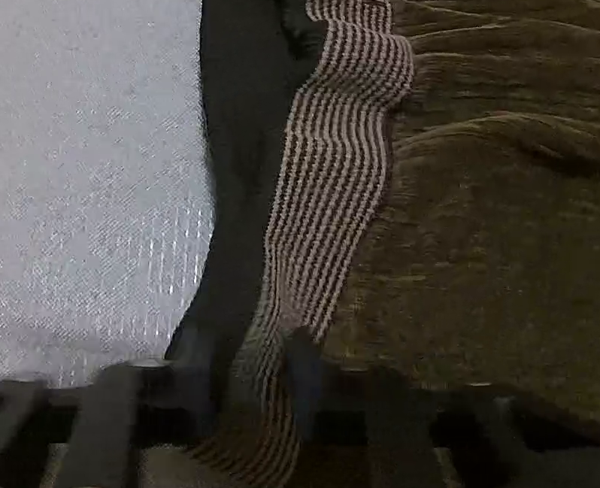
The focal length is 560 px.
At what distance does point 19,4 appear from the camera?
200mm

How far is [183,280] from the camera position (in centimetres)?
18.8

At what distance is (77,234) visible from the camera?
18.5cm

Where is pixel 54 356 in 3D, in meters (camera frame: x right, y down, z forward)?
(-0.083, 0.040, 0.176)

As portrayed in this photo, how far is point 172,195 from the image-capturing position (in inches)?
7.62

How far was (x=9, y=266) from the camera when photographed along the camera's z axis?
17.9 centimetres

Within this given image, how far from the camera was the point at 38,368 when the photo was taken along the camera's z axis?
17.4cm

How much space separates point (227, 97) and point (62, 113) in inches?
2.51

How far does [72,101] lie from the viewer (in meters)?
0.195

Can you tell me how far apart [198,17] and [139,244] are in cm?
9.5

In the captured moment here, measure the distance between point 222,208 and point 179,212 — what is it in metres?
0.015

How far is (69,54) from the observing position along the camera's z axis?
0.651ft

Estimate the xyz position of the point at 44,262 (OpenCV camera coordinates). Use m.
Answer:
(-0.089, 0.007, 0.182)

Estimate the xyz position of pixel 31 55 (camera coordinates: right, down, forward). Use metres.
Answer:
(-0.107, -0.075, 0.196)

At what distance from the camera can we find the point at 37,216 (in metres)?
0.184
